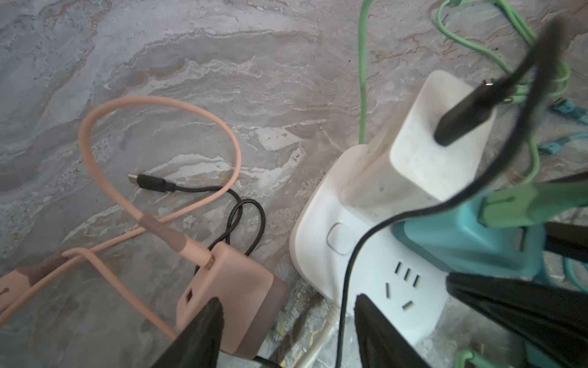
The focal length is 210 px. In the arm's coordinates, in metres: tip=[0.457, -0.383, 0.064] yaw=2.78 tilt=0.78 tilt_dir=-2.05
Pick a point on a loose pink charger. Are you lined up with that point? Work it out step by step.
Loose pink charger: pixel (235, 287)
Where the gripper would land if lowered straight down: (283, 300)
Error right in the picture ≈ -0.024 m
Error up in the picture ≈ 0.008 m
Picture right, in the arm's axes = (cos(yaw), sin(yaw)) = (cos(2.78), sin(2.78)) = (-0.935, 0.354)
Picture up, in the arm's axes = (-sin(yaw), cos(yaw)) = (-0.354, -0.935)
Move = error right × picture right + error up × picture up = -0.024 × (-0.935, 0.354) + 0.008 × (-0.354, -0.935) = (0.020, -0.016) m
New position = tip + move = (0.457, -0.383) + (0.020, -0.016) = (0.477, -0.399) m
Length of the move = √(0.020² + (-0.016)²) = 0.026 m
Lined up (within 0.02 m)? 0.026 ≥ 0.02, so no
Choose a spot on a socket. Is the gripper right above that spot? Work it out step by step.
Socket: pixel (318, 254)
Where the gripper would land if lowered straight down: (283, 300)
Error right in the picture ≈ 0.021 m
Error up in the picture ≈ 0.022 m
Picture right, in the arm's axes = (cos(yaw), sin(yaw)) = (cos(2.78), sin(2.78)) = (-0.935, 0.354)
Picture up, in the arm's axes = (-sin(yaw), cos(yaw)) = (-0.354, -0.935)
Move = error right × picture right + error up × picture up = 0.021 × (-0.935, 0.354) + 0.022 × (-0.354, -0.935) = (-0.027, -0.013) m
New position = tip + move = (0.457, -0.383) + (-0.027, -0.013) = (0.430, -0.396) m
Length of the move = √((-0.027)² + (-0.013)²) = 0.030 m
Lined up (within 0.02 m)? 0.030 ≥ 0.02, so no
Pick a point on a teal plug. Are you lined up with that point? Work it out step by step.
Teal plug: pixel (461, 242)
Where the gripper would land if lowered straight down: (283, 300)
Error right in the picture ≈ 0.074 m
Error up in the picture ≈ 0.026 m
Picture right, in the arm's axes = (cos(yaw), sin(yaw)) = (cos(2.78), sin(2.78)) = (-0.935, 0.354)
Picture up, in the arm's axes = (-sin(yaw), cos(yaw)) = (-0.354, -0.935)
Move = error right × picture right + error up × picture up = 0.074 × (-0.935, 0.354) + 0.026 × (-0.354, -0.935) = (-0.078, 0.002) m
New position = tip + move = (0.457, -0.383) + (-0.078, 0.002) = (0.379, -0.381) m
Length of the move = √((-0.078)² + 0.002²) = 0.078 m
Lined up (within 0.02 m)? 0.078 ≥ 0.02, so no
